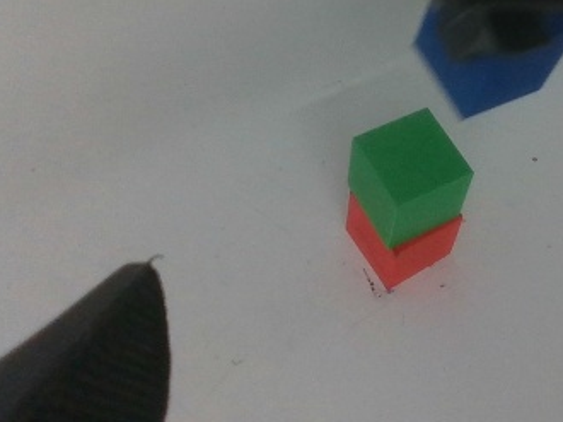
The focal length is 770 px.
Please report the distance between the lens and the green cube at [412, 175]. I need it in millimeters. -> About 414 mm.
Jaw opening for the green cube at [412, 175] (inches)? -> 2.6 in or so.
